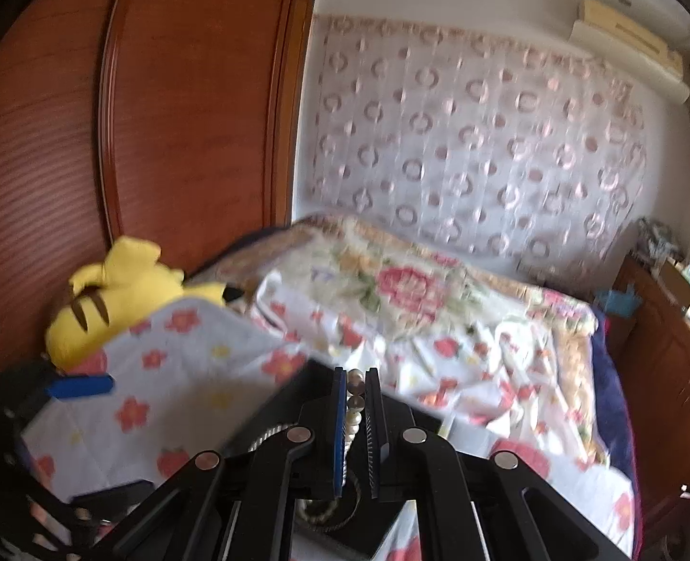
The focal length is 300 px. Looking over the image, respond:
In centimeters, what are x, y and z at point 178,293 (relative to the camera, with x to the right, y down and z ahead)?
(-39.9, 2.4, 62.6)

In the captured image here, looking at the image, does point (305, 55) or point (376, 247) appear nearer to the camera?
point (376, 247)

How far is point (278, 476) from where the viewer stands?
5.9 centimetres

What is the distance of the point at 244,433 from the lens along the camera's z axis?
0.188 meters

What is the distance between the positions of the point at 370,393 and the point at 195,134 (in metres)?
0.985

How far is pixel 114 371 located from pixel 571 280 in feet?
7.200

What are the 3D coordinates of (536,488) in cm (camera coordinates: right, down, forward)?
(4.6, 4.9, 4.7)

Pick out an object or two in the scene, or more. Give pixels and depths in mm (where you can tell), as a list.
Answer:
- wooden wardrobe [132,139]: 583 mm
- box [357,540]: 142 mm
- cream bead necklace [355,415]

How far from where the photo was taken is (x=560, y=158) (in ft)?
4.354

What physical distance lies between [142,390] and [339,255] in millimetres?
909

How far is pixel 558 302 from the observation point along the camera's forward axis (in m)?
0.995

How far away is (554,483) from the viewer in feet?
0.613

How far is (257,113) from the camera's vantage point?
985 mm

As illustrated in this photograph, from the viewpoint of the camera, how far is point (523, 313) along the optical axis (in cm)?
94.4

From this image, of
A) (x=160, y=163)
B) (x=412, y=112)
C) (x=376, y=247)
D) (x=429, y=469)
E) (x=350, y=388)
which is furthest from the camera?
(x=412, y=112)

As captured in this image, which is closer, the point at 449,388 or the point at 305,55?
the point at 449,388

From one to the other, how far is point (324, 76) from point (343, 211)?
106.3cm

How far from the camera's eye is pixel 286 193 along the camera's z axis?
7.185 ft
